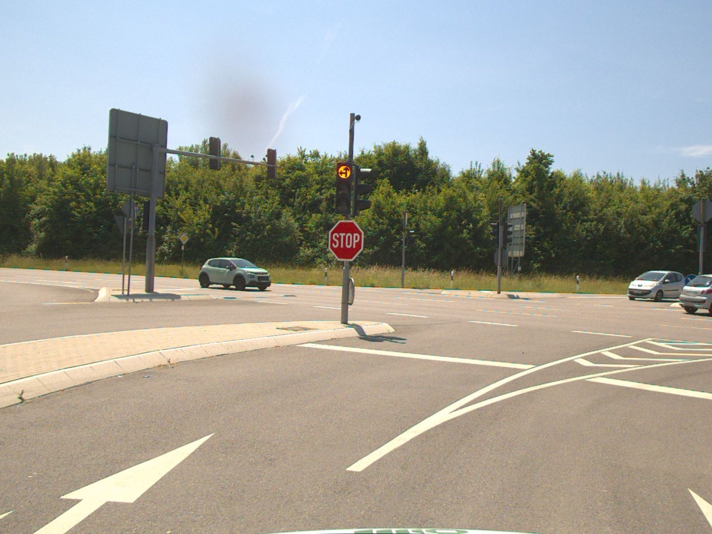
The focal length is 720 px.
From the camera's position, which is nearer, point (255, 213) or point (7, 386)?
point (7, 386)

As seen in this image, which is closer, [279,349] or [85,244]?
[279,349]

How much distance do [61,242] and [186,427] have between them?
204ft

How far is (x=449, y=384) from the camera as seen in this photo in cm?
938

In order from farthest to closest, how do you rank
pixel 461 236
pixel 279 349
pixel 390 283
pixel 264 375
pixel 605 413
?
pixel 461 236, pixel 390 283, pixel 279 349, pixel 264 375, pixel 605 413

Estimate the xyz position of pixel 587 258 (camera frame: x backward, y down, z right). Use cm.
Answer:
(-6111, -69, 1986)

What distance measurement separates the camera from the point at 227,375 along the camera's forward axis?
32.1 feet

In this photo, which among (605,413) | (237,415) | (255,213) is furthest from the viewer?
(255,213)

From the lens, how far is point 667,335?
1790cm

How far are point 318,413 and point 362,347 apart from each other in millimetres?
5981

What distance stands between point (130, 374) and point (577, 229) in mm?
55737

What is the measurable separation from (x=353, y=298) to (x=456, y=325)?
39.1ft

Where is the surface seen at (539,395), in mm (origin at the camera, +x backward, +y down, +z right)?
(-8766, 1499, 2250)

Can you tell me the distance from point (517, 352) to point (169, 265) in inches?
2043

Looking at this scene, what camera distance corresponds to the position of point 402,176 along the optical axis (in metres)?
68.6

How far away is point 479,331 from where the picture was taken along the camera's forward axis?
17.6 m

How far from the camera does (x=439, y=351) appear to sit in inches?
517

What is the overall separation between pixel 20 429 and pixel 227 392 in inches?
94.4

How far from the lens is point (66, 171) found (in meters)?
70.5

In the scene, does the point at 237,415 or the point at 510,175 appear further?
the point at 510,175

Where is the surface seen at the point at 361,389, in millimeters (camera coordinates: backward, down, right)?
(-8866, 1435, 66)

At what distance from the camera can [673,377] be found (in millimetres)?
10730

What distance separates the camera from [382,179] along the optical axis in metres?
68.8
